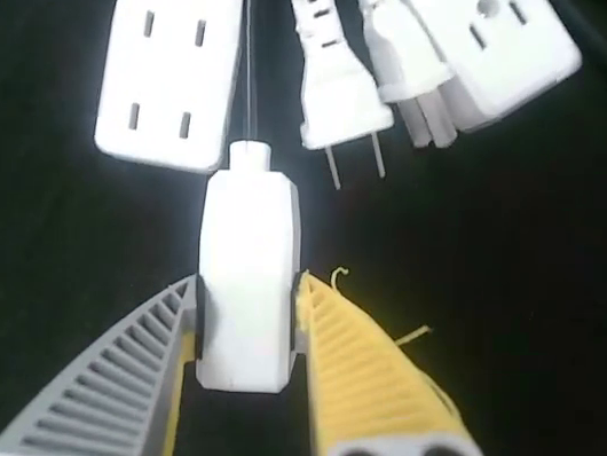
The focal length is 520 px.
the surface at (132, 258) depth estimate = 5.7 in
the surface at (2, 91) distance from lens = 5.3 in
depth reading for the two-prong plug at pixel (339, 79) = 5.2 in
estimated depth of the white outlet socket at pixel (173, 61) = 5.0 in
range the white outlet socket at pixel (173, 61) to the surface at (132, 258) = 2.2 in
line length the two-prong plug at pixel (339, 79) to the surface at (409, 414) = 3.2 in
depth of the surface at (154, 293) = 5.7 in
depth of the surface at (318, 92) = 5.2 in
